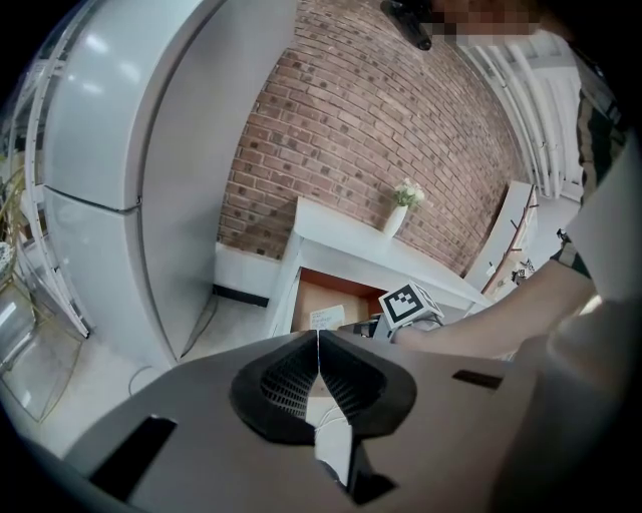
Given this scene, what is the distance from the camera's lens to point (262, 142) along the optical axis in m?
0.603

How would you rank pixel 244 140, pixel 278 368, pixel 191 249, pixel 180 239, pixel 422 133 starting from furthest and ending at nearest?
1. pixel 422 133
2. pixel 244 140
3. pixel 191 249
4. pixel 180 239
5. pixel 278 368

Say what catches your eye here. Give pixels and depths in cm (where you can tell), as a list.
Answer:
- vase [401, 213]: 77.7 cm
- large white fridge [121, 181]

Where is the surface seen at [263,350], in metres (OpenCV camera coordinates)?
(-0.029, 0.050, 0.071)

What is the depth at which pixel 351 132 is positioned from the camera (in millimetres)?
633

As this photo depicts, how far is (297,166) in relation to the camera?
68.4 centimetres

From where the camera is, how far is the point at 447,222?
968 mm

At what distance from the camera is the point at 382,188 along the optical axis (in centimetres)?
79.2

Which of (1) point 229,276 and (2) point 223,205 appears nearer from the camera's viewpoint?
(2) point 223,205

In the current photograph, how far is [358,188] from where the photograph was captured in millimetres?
777

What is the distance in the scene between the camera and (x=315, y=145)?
646mm

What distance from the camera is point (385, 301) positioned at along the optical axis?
243 millimetres

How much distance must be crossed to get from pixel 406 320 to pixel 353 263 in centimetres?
15.5

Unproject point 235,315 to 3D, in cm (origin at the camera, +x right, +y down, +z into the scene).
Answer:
(-51.7, 36.0, 84.1)

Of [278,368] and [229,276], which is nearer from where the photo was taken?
[278,368]

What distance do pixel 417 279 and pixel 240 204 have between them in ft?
2.714

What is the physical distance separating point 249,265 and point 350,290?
629 millimetres

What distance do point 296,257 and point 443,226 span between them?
4.118ft
